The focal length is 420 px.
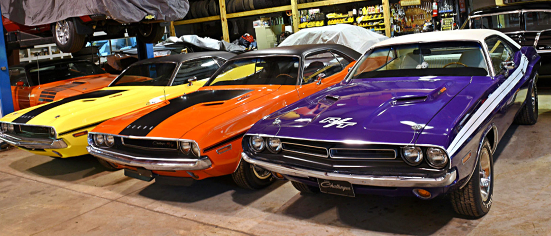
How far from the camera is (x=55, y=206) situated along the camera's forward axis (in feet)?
14.2

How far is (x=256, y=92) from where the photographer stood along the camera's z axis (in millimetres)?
4512

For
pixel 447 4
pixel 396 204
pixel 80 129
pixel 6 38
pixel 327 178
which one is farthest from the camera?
pixel 447 4

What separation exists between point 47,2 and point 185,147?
5094 mm

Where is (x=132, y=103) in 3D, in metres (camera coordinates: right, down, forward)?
(-1.91, -0.20, 5.65)

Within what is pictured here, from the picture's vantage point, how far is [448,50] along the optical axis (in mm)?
4262

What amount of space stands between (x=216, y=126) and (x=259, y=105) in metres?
0.62

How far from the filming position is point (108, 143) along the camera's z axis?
4297 mm

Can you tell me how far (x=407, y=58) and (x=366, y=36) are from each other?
17.7ft

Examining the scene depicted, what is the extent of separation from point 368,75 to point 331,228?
167 centimetres

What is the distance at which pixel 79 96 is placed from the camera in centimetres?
611

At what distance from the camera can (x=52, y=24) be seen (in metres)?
7.49

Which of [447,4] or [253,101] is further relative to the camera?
[447,4]

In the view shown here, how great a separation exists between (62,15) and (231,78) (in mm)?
3718

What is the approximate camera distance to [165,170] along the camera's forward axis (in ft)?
12.2

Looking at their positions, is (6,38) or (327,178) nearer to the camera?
(327,178)

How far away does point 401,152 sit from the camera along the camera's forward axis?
2.64 metres

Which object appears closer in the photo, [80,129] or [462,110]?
[462,110]

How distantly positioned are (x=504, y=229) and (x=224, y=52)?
497cm

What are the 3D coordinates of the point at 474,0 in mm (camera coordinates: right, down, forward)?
(5385, -3171, 11500)

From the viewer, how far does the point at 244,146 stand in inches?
133

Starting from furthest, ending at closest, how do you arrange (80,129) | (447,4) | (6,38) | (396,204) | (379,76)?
1. (447,4)
2. (6,38)
3. (80,129)
4. (379,76)
5. (396,204)

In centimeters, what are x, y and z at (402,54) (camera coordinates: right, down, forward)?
(126, -63, 422)
